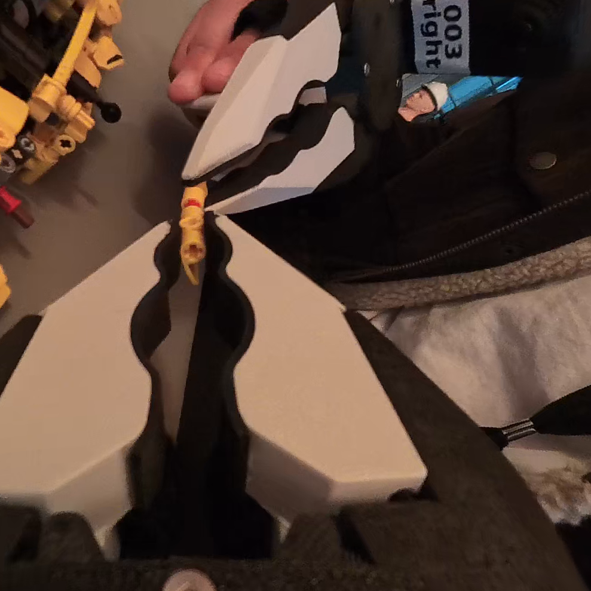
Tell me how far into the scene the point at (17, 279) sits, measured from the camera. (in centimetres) Roughly 15.4 centimetres
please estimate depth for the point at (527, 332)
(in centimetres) Roughly 31.6 centimetres
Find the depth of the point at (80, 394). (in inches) Roughly 2.9 inches
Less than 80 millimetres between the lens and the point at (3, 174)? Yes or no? No
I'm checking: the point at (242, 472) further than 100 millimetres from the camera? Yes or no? No
